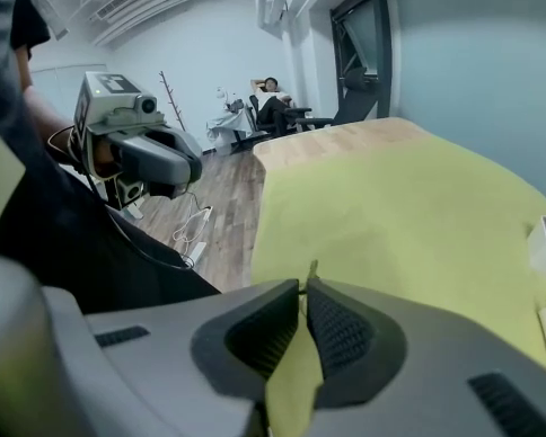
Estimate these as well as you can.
The surface at column 267, row 51 closer than the surface at column 361, row 41? Write 1 for yes and 0 for no.
0

Compute the depth difference, the surface at column 179, row 106 minus the surface at column 211, row 203. I need it in centimeters. Reply in plain English.
Around 50cm, I think.

Which has the larger distance to the camera, the surface at column 167, row 97 or the surface at column 207, row 246? Reply in plain English.
I think the surface at column 167, row 97.

Need depth of the surface at column 428, row 268 from the camera. I need it in centimeters. Reply in plain English.
19cm.

How far would I have to move to get from the surface at column 267, row 51 to the surface at column 179, row 106 in a straight line? I need it in centimeters. Reply in plain English.
I'd say 167cm.

